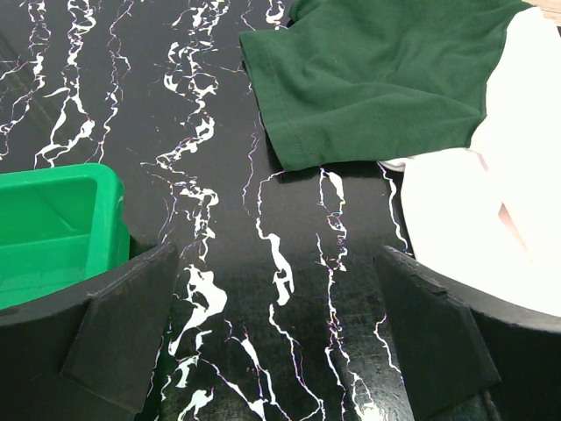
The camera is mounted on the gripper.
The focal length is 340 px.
<question>how far ahead of the gripper tips is the dark green sleeve at (380, 79) along its axis
A: 15 inches
B: 8 inches</question>
<answer>B</answer>
